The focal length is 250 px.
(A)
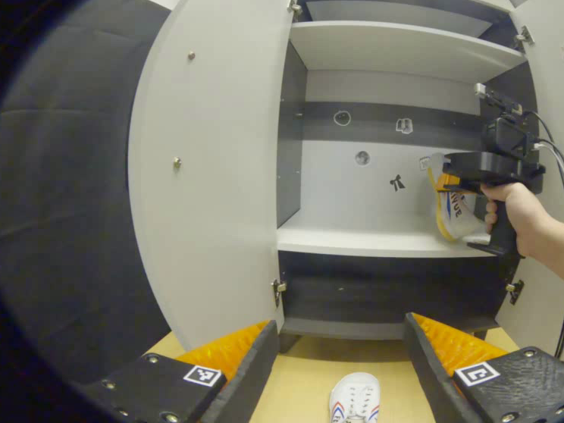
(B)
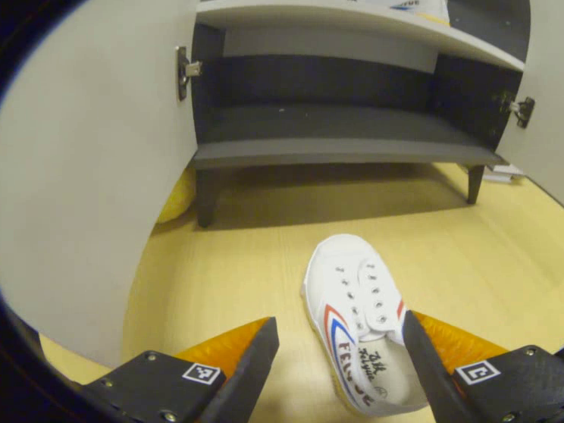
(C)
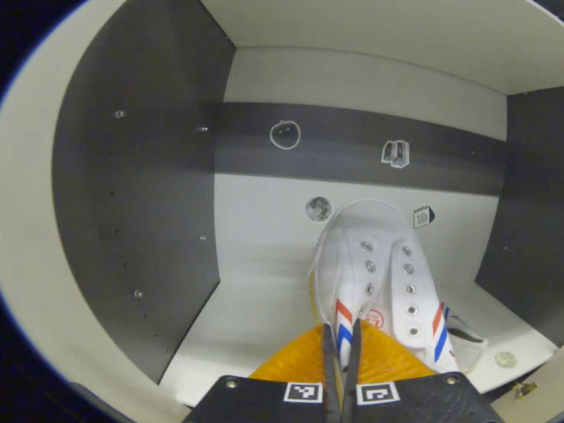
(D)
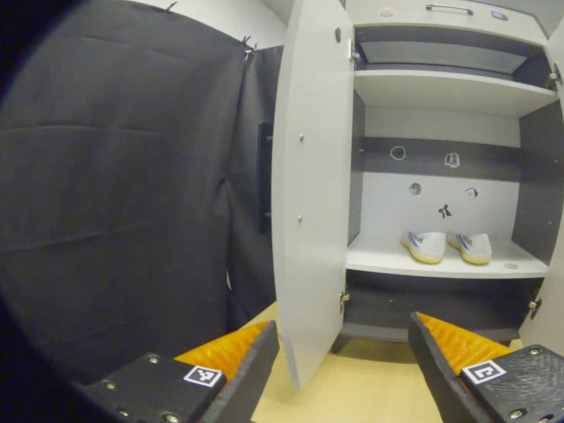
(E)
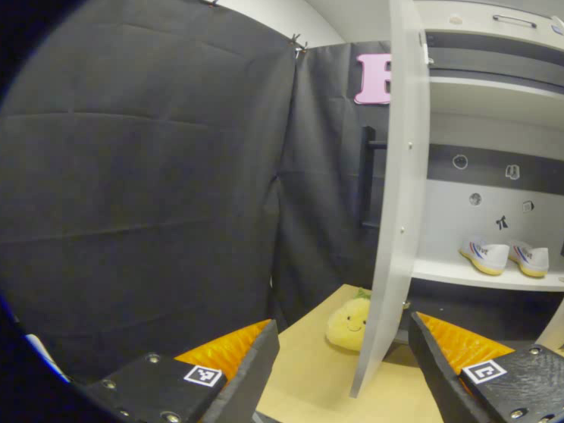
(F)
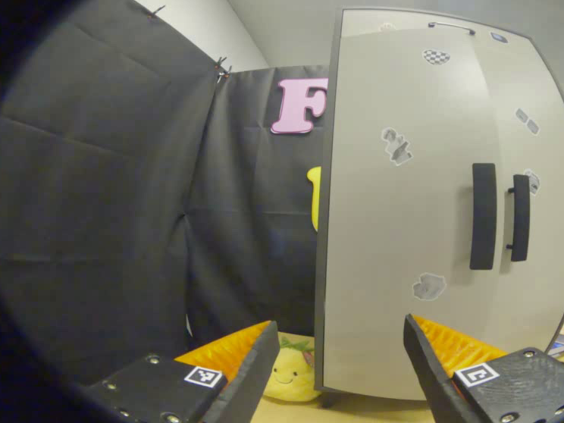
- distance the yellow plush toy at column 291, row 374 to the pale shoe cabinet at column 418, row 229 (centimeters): 49.9
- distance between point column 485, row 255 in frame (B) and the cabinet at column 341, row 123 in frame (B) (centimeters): 32.0
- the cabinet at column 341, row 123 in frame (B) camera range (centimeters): 33.5
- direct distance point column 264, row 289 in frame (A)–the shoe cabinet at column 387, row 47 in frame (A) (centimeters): 57.4
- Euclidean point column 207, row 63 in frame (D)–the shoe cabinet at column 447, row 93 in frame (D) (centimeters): 109.8
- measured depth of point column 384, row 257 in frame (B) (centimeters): 27.8
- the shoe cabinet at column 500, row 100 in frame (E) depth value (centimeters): 33.3
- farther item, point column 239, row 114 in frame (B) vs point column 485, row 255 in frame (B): point column 239, row 114 in frame (B)
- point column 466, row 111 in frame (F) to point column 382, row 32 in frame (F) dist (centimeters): 28.4
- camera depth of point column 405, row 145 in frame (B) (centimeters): 26.9
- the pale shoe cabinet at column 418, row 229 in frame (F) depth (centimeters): 31.2
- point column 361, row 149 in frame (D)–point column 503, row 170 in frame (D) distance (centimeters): 47.0
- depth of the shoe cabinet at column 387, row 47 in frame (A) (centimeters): 35.7
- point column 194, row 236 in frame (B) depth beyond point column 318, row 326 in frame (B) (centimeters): 12.5
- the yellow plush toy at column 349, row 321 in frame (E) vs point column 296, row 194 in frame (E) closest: yellow plush toy at column 349, row 321 in frame (E)
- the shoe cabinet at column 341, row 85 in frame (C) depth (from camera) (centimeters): 19.9
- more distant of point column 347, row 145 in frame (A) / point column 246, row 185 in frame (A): point column 347, row 145 in frame (A)
